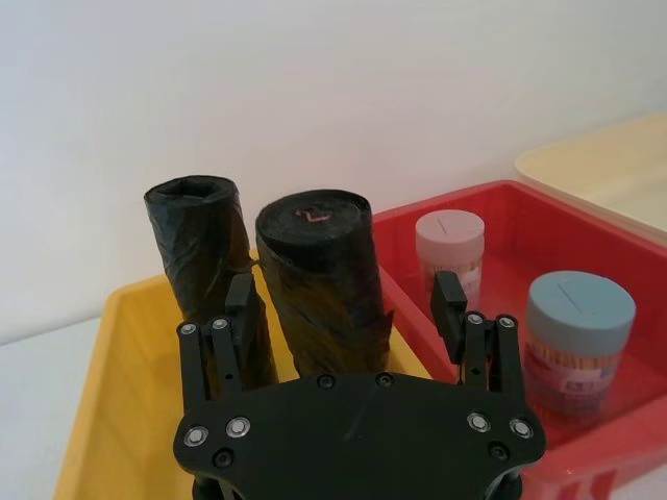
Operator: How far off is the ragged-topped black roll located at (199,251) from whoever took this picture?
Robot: 0.243 m
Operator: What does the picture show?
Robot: A black gripper is in front of a yellow bin with two black rolls and a red bin with two lidded jars, against a pale wall.
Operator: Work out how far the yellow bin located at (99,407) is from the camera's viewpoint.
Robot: 0.255 m
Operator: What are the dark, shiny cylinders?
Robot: They are rolls of thin black plastic, probably bin bags.
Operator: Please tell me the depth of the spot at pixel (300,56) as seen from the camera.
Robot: 0.369 m
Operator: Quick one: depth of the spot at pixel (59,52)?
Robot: 0.298 m
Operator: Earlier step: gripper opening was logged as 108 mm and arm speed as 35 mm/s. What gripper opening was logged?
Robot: The logged gripper opening was 108 mm.
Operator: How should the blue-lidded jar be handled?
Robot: Grip it gently around its sides and keep it upright so its contents don't spill if the lid comes loose.
